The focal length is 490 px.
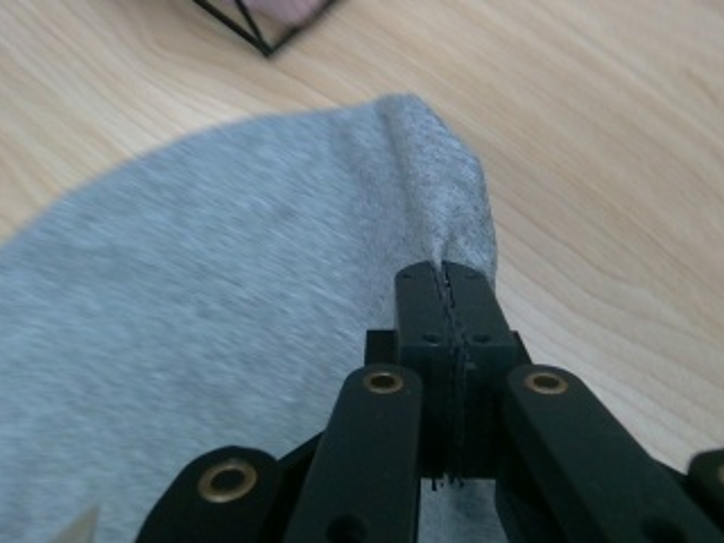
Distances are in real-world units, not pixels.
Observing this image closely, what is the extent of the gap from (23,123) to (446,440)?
23.4 centimetres

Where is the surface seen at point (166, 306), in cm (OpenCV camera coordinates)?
(-7.0, 1.3, 18.2)

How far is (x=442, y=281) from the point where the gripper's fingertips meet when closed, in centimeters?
0.6

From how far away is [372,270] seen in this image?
0.18m

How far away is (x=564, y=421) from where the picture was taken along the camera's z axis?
0.06 metres

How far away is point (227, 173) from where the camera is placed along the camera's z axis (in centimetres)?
19.5

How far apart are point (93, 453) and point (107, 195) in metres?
0.09

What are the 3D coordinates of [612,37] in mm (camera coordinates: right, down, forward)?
(109, -102, 205)

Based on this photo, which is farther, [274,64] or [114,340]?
[274,64]

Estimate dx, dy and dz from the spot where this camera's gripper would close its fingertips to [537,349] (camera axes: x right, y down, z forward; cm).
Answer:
(4.4, 2.0, 5.3)

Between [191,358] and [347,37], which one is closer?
[191,358]

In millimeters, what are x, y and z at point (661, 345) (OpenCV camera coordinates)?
(102, 25, 160)

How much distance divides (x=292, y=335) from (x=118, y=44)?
0.17 m

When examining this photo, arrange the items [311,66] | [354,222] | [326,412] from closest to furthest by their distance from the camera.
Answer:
1. [326,412]
2. [354,222]
3. [311,66]

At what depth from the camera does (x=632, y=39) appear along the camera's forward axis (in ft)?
0.67

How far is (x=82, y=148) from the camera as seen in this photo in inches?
8.46

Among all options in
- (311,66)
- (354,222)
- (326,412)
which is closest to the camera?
(326,412)

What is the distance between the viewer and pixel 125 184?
19.3 cm

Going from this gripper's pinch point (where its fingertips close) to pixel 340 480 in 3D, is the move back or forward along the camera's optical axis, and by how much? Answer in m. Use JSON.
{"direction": "back", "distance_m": 0.059}

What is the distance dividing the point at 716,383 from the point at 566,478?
141mm

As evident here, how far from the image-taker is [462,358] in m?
0.08

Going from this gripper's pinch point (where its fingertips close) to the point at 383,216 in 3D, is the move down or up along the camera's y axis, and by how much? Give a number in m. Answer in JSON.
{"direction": "up", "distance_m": 0.027}

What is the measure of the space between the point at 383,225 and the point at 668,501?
0.14 metres

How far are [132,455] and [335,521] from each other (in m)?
0.14

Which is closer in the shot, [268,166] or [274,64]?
[268,166]

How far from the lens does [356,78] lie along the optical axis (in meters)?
0.21

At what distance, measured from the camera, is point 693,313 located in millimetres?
163
